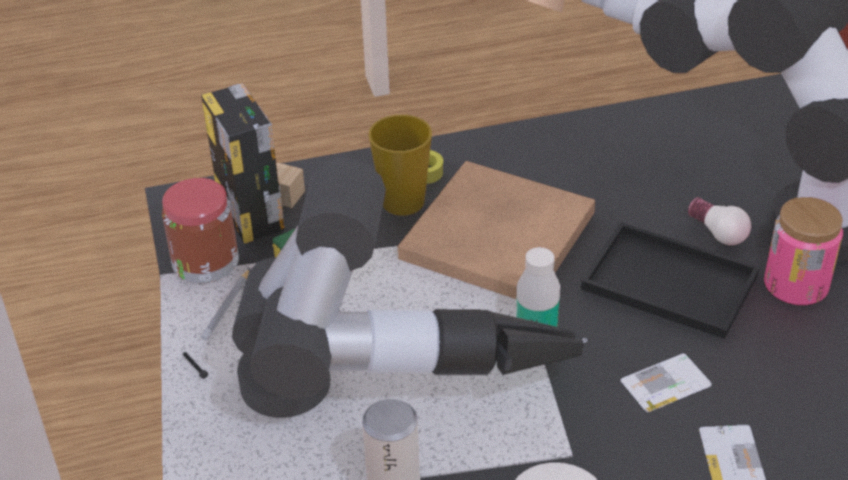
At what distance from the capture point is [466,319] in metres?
1.33

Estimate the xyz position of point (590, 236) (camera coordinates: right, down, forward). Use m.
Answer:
(0.208, -0.004, 1.650)

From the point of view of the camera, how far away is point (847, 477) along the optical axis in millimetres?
1361

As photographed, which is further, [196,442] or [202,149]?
[202,149]

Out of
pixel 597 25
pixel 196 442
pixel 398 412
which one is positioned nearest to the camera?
pixel 398 412

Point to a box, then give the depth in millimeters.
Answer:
[244, 160], 1574 millimeters

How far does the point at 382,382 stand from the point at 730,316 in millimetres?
407

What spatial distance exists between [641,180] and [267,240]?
0.49 meters

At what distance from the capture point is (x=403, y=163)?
1.62m

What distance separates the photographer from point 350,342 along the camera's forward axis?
1291 millimetres

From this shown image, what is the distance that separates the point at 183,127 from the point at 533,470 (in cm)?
209.5

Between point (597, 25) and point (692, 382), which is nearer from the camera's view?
point (692, 382)

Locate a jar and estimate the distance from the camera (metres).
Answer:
[199,230], 1.536 metres

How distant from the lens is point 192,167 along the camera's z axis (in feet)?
10.35

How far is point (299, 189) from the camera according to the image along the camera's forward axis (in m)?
1.71

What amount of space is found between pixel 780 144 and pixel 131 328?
149.2cm

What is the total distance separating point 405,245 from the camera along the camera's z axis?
63.29 inches

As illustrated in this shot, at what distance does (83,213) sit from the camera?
3034mm

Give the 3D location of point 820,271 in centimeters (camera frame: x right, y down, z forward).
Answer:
(45.3, 3.6, 151.0)
